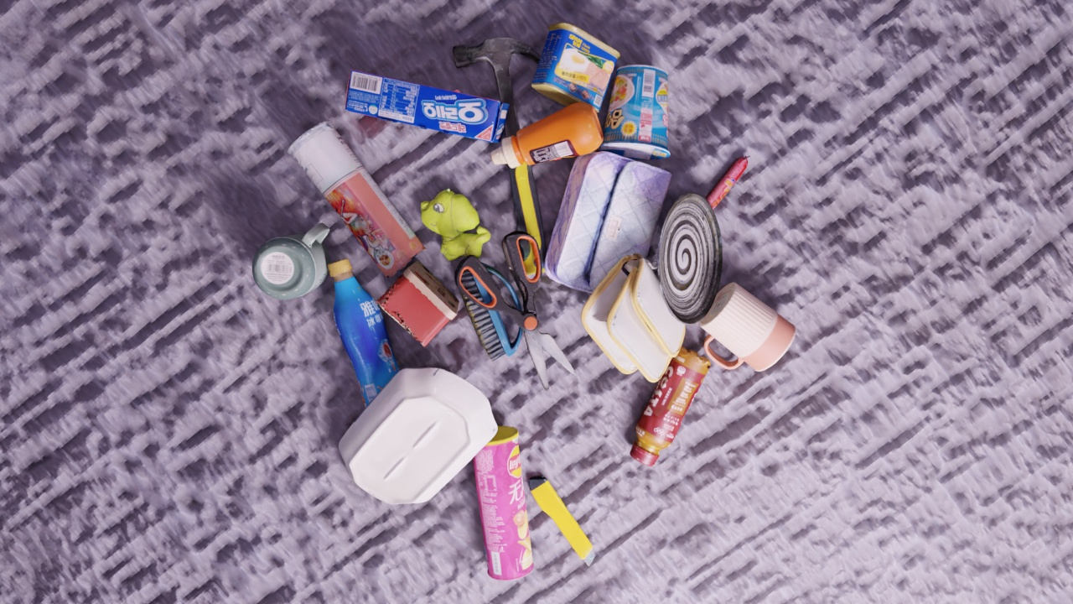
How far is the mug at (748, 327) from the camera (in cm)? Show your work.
Edge pixels: (714, 299), (786, 352)
Actual span ≈ 12.7 cm
Span in the image = √((786 − 714)² + (352 − 299)²) = 89 px
Focal length ≈ 770 px
Depth = focal length × actual span / span in the image = 770 × 12.7 / 89 = 109.9 cm
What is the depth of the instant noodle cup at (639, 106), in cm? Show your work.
Edge pixels: (635, 64), (635, 158)
Actual span ≈ 12.6 cm
Span in the image = 158 − 64 = 94 px
Depth = focal length × actual span / span in the image = 770 × 12.6 / 94 = 103.2 cm
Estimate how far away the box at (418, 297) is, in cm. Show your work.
Edge pixels: (395, 280), (444, 326)
Actual span ≈ 8.8 cm
Span in the image = √((444 − 395)² + (326 − 280)²) = 67 px
Depth = focal length × actual span / span in the image = 770 × 8.8 / 67 = 101.1 cm
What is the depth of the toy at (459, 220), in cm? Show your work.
Edge pixels: (439, 192), (479, 257)
Actual span ≈ 10.5 cm
Span in the image = √((479 − 439)² + (257 − 192)²) = 76 px
Depth = focal length × actual span / span in the image = 770 × 10.5 / 76 = 106.4 cm
